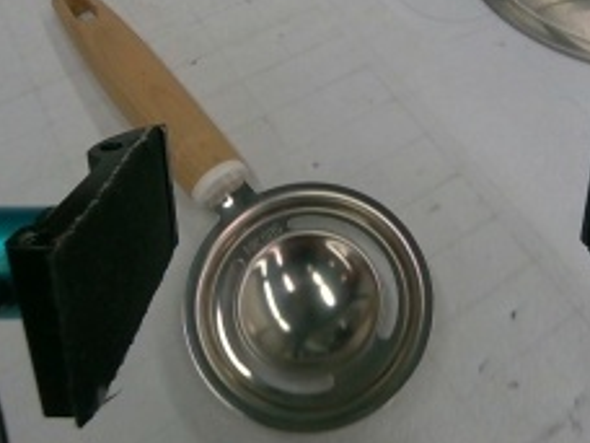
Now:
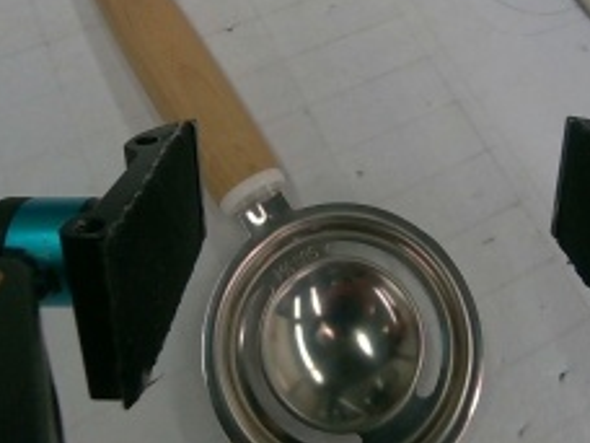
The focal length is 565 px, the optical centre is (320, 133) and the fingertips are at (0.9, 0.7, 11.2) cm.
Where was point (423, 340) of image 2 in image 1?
[380, 291]
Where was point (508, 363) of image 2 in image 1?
[463, 309]
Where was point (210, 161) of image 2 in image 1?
[180, 159]
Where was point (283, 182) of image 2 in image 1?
[246, 172]
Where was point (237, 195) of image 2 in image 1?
[206, 182]
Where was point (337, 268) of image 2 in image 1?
[299, 238]
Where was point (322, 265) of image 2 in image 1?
[286, 238]
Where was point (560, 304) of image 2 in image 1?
[504, 253]
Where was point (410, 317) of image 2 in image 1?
[365, 269]
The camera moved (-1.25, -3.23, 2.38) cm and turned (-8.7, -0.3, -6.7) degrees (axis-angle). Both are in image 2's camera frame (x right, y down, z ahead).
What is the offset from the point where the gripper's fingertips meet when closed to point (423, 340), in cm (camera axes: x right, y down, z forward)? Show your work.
Same point in image 1: (380, 291)
Lens distortion: small
Without the rotation = (380, 291) rotated by (8.7, 0.3, 6.7) degrees = (368, 208)
Shift in y = 208 - 340 = -132 px
Pixels from centre = 208 - 133 = 75 px
Depth = (focal length * move down - pixels from centre * move ahead) / shift = (565 * (-3.23) - 75 * 2.38) / (-132) = (-1824.95 - 178.5) / (-132) = -2003.45 / (-132) = 15.2 cm
Right of the camera = (x - centre x) * depth / focal length = (423 - 320) * 15.2 / 565 = 2.8 cm
Down from the camera = (y - centre y) * depth / focal length = (340 - 133) * 15.2 / 565 = 5.6 cm
Offset = (right, down, depth) - fingertips = (2.8, 5.6, 15.2) - (0.9, 0.7, 11.2) = (1.9, 4.9, 4.0) cm
If I closed now, would that point be between the fingertips? no
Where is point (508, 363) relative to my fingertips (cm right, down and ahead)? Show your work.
Same point in image 1: (463, 309)
Lens distortion: small
Without the rotation = (463, 309) rotated by (8.7, 0.3, 6.7) degrees = (445, 234)
Shift in y = 234 - 363 = -129 px
Pixels from centre = 234 - 133 = 101 px
Depth = (focal length * move down - pixels from centre * move ahead) / shift = (565 * (-3.23) - 101 * 2.38) / (-129) = (-1824.95 - 240.38) / (-129) = -2065.33 / (-129) = 16.0 cm
Right of the camera = (x - centre x) * depth / focal length = (508 - 320) * 16.0 / 565 = 5.3 cm
Down from the camera = (y - centre y) * depth / focal length = (363 - 133) * 16.0 / 565 = 6.5 cm
Offset = (right, down, depth) - fingertips = (5.3, 6.5, 16.0) - (0.9, 0.7, 11.2) = (4.4, 5.8, 4.8) cm
If I closed now, would that point be between the fingertips? no
